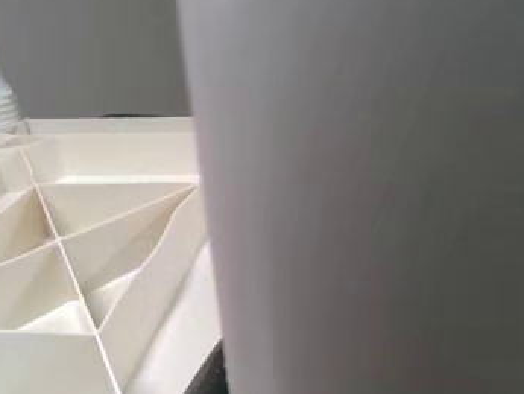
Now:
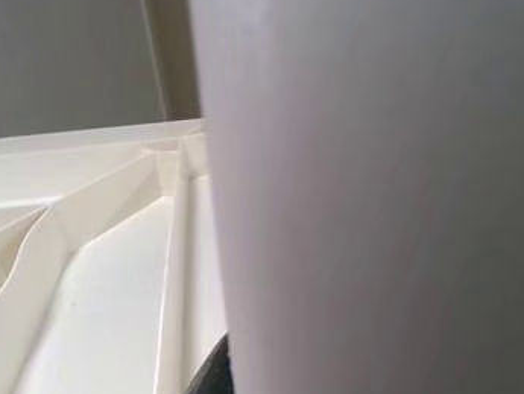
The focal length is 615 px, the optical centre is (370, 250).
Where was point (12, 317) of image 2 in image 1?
[159, 281]
